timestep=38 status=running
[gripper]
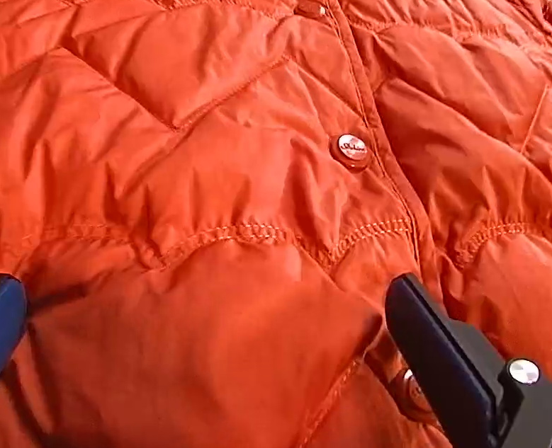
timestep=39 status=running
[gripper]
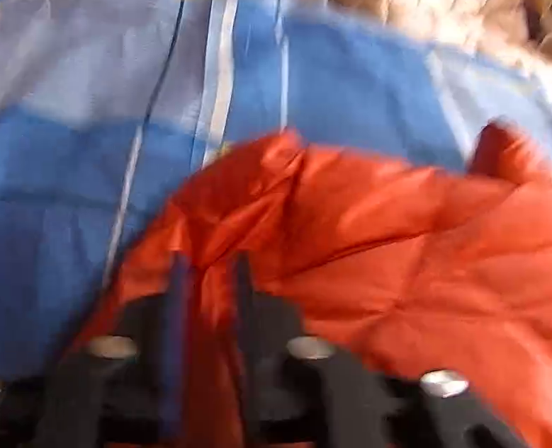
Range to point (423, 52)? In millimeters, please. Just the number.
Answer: 323
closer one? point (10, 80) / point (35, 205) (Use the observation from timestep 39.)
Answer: point (35, 205)
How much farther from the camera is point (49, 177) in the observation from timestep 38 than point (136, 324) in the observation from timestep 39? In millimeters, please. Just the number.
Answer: 28
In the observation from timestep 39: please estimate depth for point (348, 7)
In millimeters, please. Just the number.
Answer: 594
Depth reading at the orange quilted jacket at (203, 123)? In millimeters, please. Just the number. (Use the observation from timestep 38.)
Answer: 147
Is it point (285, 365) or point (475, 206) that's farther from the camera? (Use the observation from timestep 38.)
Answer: point (475, 206)
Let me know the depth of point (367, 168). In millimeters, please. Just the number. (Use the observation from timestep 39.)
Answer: 178
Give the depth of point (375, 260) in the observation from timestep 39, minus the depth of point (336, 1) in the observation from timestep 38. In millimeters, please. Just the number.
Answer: -63
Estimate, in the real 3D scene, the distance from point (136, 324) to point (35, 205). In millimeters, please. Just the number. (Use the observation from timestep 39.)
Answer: 111
